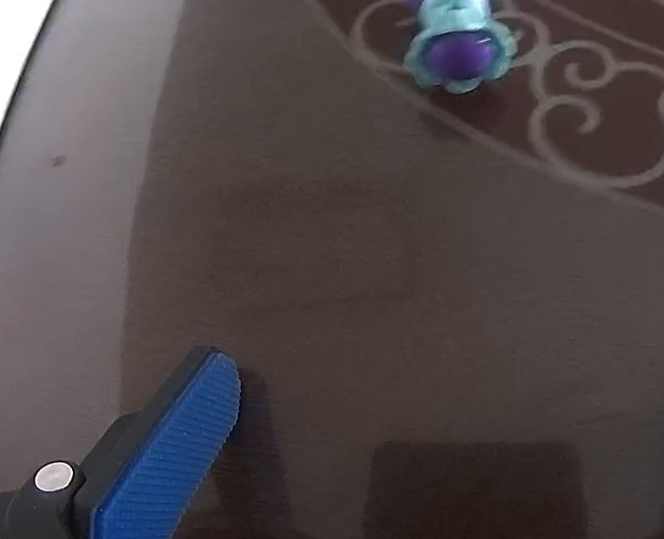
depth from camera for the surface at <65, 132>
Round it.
Depth: 6 inches.
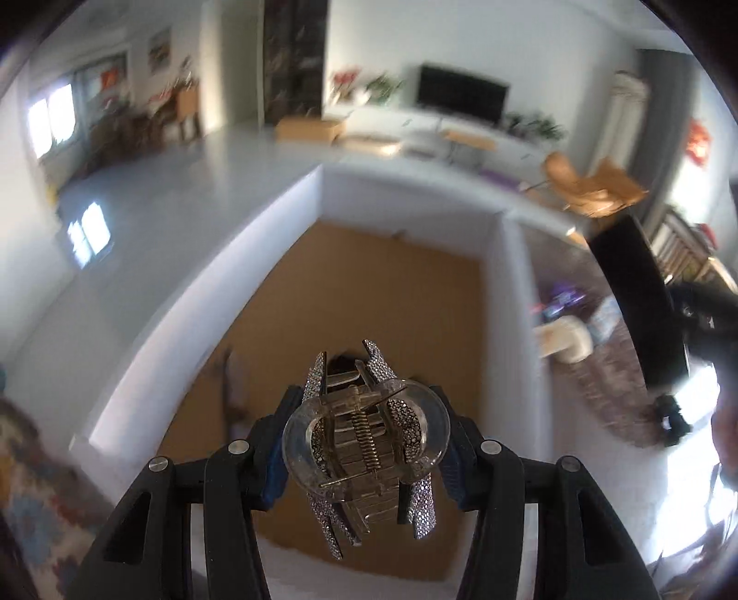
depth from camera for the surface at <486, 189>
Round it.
Depth: 82 inches.
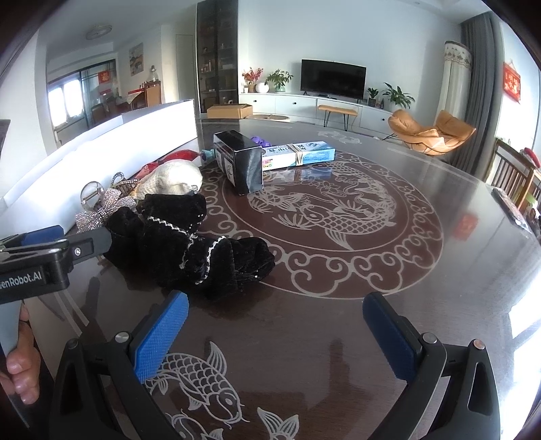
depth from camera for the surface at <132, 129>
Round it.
Depth: 10 inches.
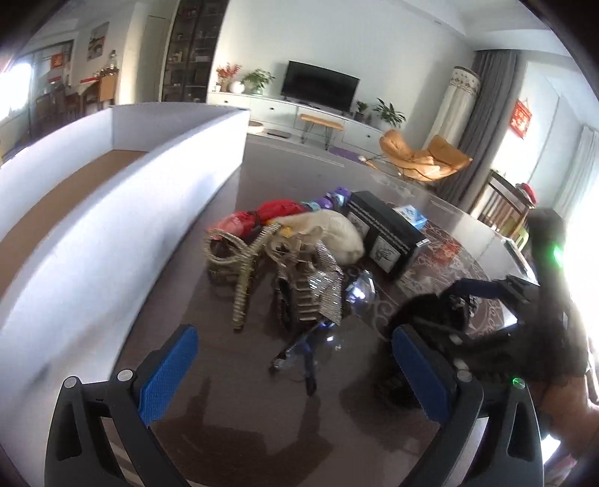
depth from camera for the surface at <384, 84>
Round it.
Depth: 88 inches.
